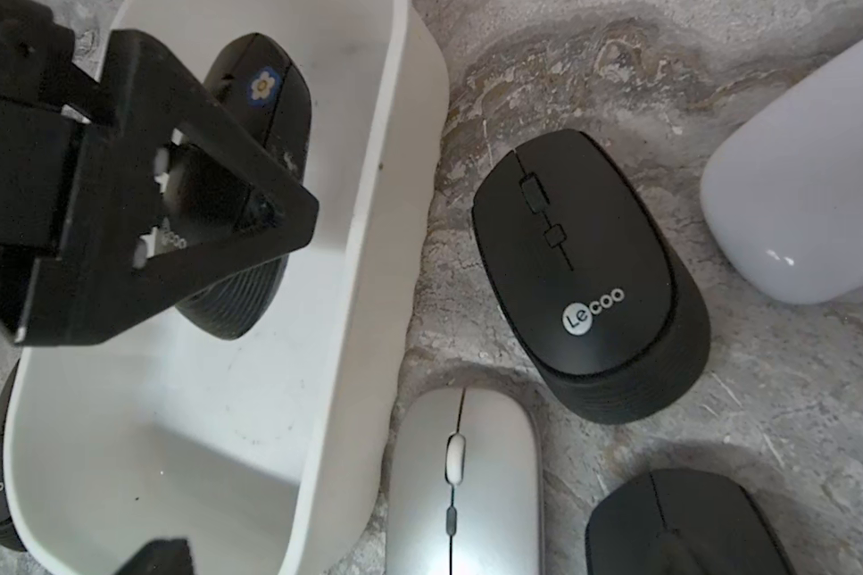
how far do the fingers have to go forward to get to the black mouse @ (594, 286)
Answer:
0.100 m forward.
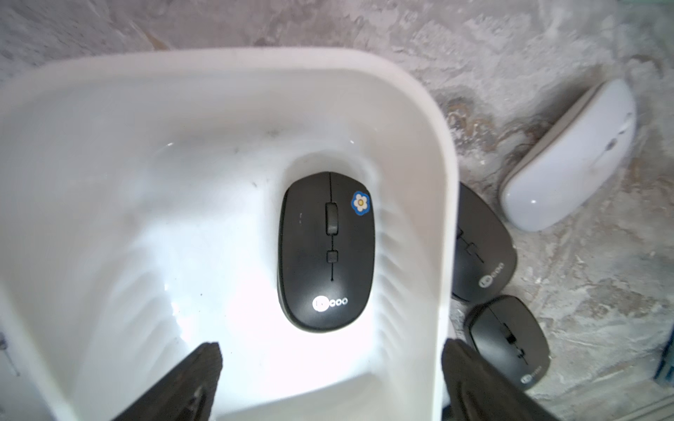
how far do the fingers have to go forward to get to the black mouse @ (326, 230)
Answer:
0.050 m forward.
